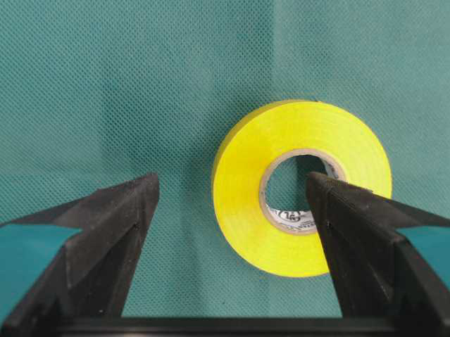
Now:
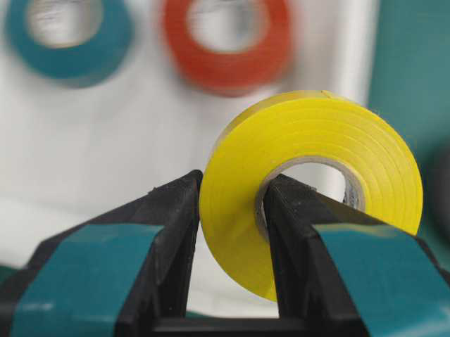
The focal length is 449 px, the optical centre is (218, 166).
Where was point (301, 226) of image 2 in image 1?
on the gripper
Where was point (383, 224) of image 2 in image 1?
on the gripper
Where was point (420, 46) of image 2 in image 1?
out of view
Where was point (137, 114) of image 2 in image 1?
out of view
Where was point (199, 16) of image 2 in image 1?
out of view
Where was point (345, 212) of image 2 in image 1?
on the gripper
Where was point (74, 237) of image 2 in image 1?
on the gripper
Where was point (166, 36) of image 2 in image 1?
out of view
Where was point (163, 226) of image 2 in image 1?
on the gripper
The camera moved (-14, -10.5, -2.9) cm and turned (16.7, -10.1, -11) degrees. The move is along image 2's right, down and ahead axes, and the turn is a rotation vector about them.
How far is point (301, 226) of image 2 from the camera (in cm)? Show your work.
In image 1: it moves with the camera, so can't triangulate
Depth ≈ 10.6 cm
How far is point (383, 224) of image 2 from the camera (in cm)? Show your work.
In image 1: it moves with the camera, so can't triangulate
Depth ≈ 10.3 cm
